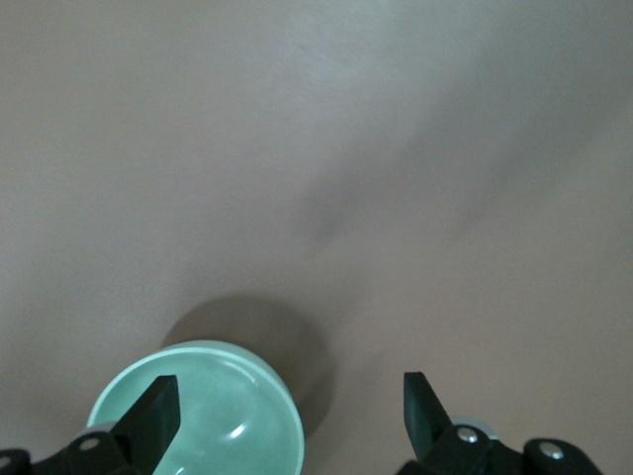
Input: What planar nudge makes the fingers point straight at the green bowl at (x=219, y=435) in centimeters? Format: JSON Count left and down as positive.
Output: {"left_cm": 6.0, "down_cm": 9.3}
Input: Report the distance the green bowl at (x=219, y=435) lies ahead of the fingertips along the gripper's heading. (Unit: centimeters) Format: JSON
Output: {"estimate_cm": 9.8}
